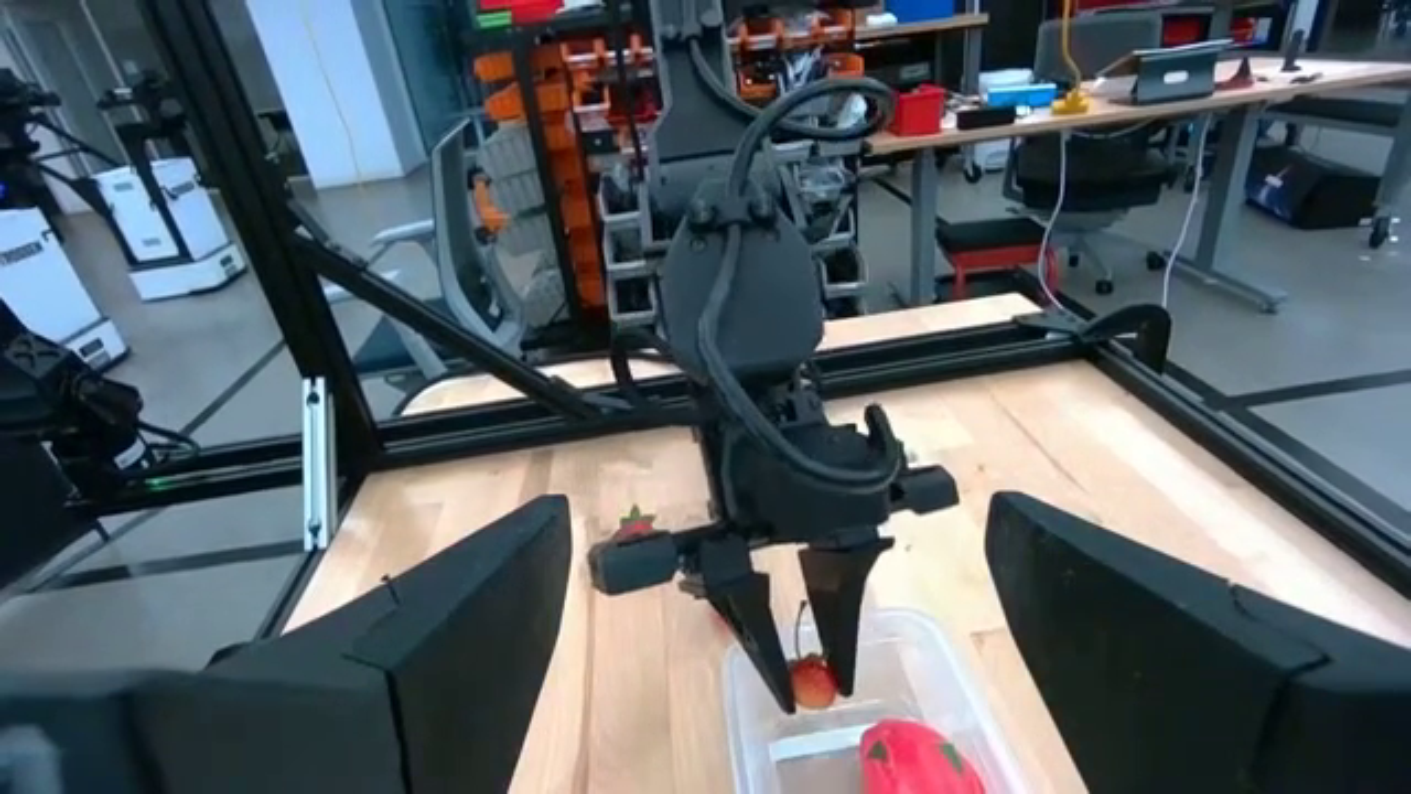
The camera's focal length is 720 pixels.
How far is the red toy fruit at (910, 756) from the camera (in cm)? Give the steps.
Real span ≈ 4.4 cm
Edges: (863, 756), (960, 756)
Apparent span = 960 − 863 = 97 px
Distance = focal length × real span ÷ apparent span = 720 × 4.4 ÷ 97 = 32.7 cm
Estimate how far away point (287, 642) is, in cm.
6.2
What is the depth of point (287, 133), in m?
5.035
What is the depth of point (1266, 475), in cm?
50.8
